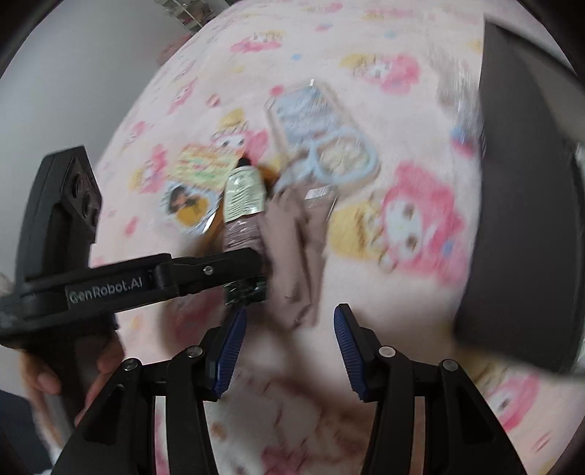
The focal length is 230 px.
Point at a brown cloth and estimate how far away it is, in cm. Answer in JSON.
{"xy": [293, 223], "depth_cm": 15.9}
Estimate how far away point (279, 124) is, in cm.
20.7
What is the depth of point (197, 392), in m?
0.060
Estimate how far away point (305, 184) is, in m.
0.181
